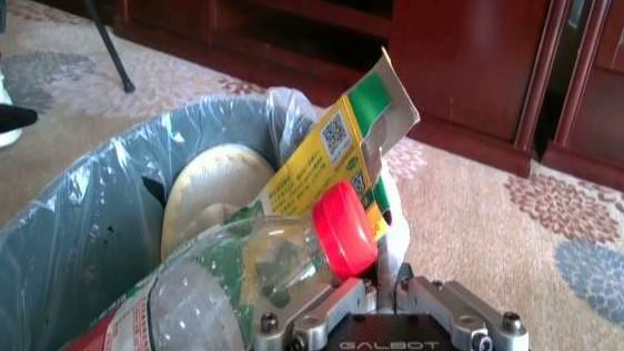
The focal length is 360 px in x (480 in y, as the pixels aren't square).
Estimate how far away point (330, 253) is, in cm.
15.8
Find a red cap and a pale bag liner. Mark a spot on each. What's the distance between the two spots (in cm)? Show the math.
Red cap: at (343, 228), depth ~ 15.9 cm
Pale bag liner: at (106, 204), depth ~ 23.1 cm
Gap in the image plane ~ 15.7 cm
Depth gap = 23.1 - 15.9 = 7.2 cm
Distance = sqrt(gap in the image plane**2 + depth gap**2) = sqrt(15.7**2 + 7.2**2) = 17.3 cm
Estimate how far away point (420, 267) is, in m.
0.734
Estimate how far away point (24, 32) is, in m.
1.407
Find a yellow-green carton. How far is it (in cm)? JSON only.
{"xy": [332, 143], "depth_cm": 22.2}
